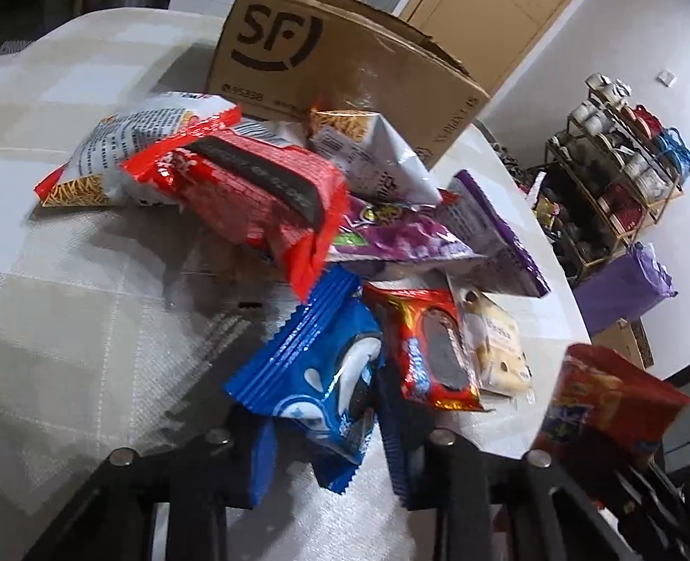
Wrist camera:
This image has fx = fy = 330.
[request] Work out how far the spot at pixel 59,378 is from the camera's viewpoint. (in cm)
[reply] 8.2cm
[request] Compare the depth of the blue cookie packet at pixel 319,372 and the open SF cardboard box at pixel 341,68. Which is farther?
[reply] the open SF cardboard box
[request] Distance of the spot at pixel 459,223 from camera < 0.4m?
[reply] yes
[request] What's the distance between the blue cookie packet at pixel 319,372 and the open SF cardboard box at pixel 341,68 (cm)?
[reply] 21.1cm
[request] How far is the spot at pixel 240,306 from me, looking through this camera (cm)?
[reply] 13.7cm
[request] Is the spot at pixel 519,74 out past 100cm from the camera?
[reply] yes
